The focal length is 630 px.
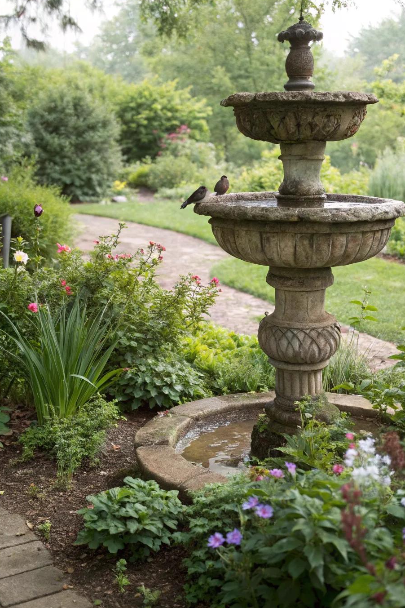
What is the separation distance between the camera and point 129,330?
14.9ft

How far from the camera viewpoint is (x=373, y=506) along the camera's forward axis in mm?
2094

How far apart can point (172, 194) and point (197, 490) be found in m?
13.5

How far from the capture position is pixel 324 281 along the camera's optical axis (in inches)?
131

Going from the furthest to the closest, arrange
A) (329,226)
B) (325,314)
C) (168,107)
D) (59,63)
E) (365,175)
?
(59,63) → (168,107) → (365,175) → (325,314) → (329,226)

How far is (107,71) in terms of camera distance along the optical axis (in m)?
60.3

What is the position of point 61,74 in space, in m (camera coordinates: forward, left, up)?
(18.26, 4.14, 6.72)

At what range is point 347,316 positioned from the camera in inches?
267

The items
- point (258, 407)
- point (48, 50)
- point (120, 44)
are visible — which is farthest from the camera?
point (120, 44)

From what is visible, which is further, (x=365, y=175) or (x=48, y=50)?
(x=365, y=175)

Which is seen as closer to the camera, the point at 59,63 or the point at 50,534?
the point at 50,534

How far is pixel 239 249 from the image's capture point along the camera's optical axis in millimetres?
3199

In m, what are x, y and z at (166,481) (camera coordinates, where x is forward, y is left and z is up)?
(3.07, 0.18, -0.86)

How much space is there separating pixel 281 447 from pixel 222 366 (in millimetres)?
1751

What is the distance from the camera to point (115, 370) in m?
3.99

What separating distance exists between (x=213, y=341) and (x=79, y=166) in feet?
35.3

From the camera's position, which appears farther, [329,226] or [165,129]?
[165,129]

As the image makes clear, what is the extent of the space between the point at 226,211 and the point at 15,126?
34.4ft

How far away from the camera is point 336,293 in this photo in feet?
25.5

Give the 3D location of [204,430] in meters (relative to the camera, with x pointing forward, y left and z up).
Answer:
(4.00, -0.02, -0.80)

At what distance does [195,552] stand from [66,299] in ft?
7.46

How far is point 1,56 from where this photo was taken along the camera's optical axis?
1511 cm

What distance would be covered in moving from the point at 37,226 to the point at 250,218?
1.91 meters
